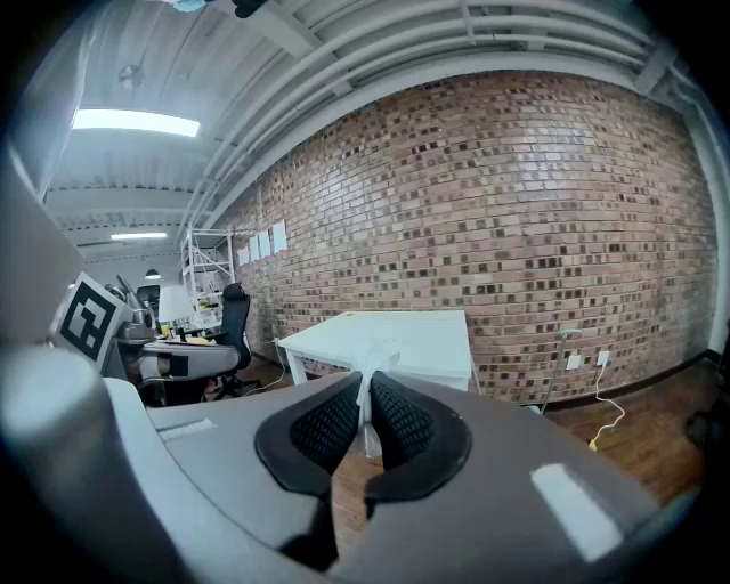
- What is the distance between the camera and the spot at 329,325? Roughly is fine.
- 0.95 m
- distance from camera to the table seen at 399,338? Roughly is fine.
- 0.66 m
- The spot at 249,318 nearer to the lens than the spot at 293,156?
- No
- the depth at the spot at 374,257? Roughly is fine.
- 1.13 m
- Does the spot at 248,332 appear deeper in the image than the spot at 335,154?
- Yes
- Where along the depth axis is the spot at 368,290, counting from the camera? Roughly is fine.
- 1.18 m
